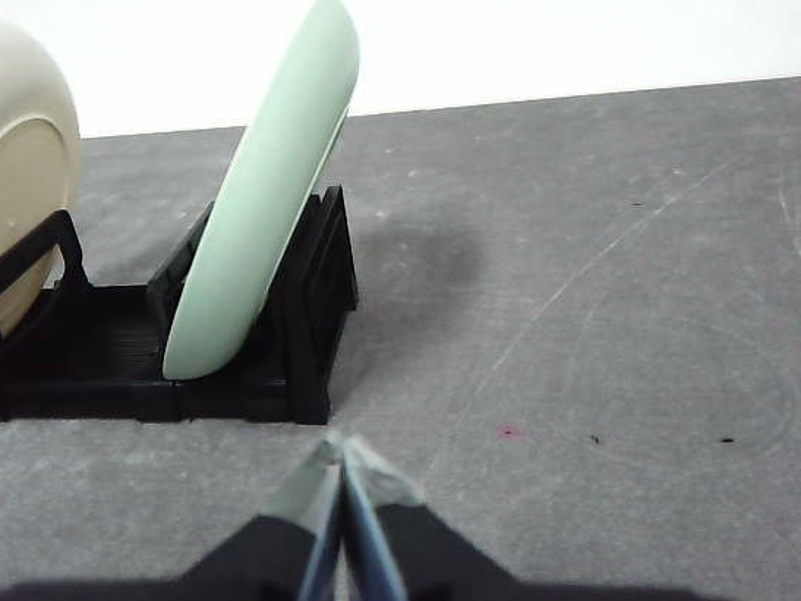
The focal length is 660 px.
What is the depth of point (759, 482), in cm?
26.1
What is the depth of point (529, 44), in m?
0.689
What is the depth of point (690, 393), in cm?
30.8
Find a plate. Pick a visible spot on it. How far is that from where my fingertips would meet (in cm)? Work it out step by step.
Where the fingertips would meet: at (343, 453), depth ≈ 13.4 cm
Plate: at (281, 153), depth ≈ 24.1 cm
Forward = object depth - fingertip depth = 24.1 - 13.4 = 10.7 cm
Right of the fingertips ≈ -2.3 cm
Down from the fingertips ≈ -8.9 cm
Distance = sqrt(forward^2 + right^2 + down^2) = sqrt(10.7^2 + (-2.3)^2 + (-8.9)^2) = 14.1 cm
